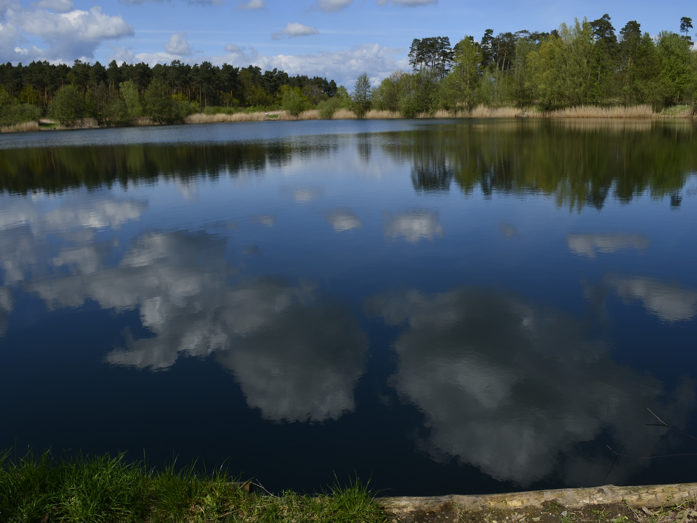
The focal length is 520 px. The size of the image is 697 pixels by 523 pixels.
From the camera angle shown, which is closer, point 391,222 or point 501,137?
point 391,222

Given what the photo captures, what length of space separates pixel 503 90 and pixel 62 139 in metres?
44.7

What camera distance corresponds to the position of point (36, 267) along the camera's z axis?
8.04m

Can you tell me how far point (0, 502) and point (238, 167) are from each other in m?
17.9

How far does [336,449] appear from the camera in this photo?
371cm

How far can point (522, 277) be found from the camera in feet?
22.7

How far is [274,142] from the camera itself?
107 feet

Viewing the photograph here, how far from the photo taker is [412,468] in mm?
3505

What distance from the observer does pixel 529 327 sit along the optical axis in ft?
17.7

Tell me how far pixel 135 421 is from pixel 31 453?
709 mm

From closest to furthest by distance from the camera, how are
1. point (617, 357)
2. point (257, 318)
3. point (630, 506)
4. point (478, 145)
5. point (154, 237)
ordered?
point (630, 506) < point (617, 357) < point (257, 318) < point (154, 237) < point (478, 145)

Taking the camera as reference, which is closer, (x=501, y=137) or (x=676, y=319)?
(x=676, y=319)

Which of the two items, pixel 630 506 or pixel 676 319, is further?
pixel 676 319

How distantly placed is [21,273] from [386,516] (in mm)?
7303

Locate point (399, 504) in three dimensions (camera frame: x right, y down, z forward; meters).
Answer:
(0.28, 1.35, 2.87)

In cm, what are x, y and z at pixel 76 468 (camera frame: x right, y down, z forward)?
(-172, 131, 329)

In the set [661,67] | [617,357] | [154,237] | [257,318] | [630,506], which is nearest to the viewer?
[630,506]

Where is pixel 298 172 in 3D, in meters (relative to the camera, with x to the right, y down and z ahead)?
(-1.76, -3.16, 18.27)

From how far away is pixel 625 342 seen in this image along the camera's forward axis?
5.05m

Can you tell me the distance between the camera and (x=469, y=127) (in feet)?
132

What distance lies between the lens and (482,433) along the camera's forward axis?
12.5 feet

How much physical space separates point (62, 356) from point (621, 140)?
25260 mm

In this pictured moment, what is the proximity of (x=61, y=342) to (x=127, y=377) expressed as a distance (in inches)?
50.3
